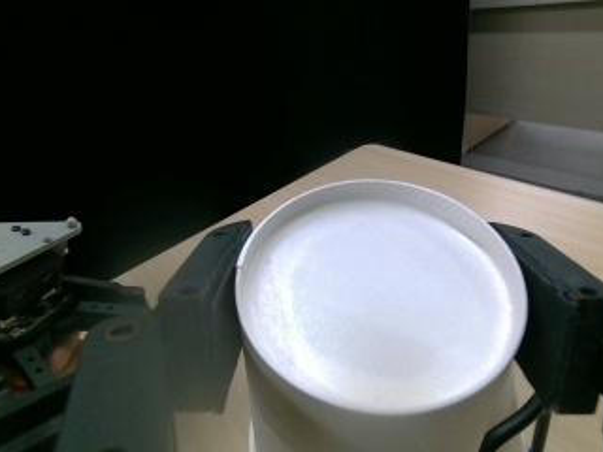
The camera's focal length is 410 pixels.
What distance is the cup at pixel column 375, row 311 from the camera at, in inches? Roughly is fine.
about 3 inches
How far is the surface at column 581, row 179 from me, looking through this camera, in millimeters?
about 1728 millimeters
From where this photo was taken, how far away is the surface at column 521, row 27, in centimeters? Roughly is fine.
about 151 centimeters
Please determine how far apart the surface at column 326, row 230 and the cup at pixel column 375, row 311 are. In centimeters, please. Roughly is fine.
about 2 centimeters
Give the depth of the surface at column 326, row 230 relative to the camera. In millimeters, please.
about 92 millimeters
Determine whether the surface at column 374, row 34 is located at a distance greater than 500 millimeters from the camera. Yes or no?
yes
